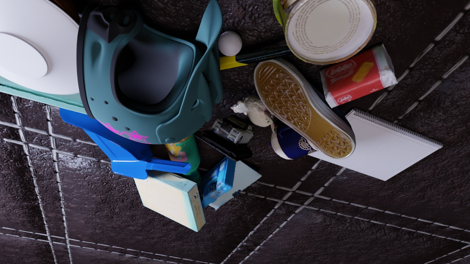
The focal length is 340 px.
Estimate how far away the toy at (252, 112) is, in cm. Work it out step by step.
Opposite edges: (232, 106), (275, 131)
Real span across the view ≈ 10.0 cm
Span in pixels = √((275 − 232)² + (131 − 106)²) = 50 px
Distance from the camera = focal length × real span ÷ span in pixels = 340 × 10.0 ÷ 50 = 68.0 cm
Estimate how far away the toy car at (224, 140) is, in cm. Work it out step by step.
Opposite edges: (204, 130), (249, 158)
Real span across the view ≈ 10.4 cm
Span in pixels = √((249 − 204)² + (158 − 130)²) = 53 px
Distance from the camera = focal length × real span ÷ span in pixels = 340 × 10.4 ÷ 53 = 66.7 cm
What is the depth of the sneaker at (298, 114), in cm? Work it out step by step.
Opposite edges: (259, 63), (346, 157)
Real span across the view ≈ 23.8 cm
Span in pixels = √((346 − 259)² + (157 − 63)²) = 128 px
Distance from the camera = focal length × real span ÷ span in pixels = 340 × 23.8 ÷ 128 = 63.2 cm
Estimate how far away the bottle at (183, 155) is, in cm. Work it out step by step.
Opposite edges: (182, 139), (198, 185)
Real span across the view ≈ 11.5 cm
Span in pixels = √((198 − 182)² + (185 − 139)²) = 49 px
Distance from the camera = focal length × real span ÷ span in pixels = 340 × 11.5 ÷ 49 = 79.8 cm
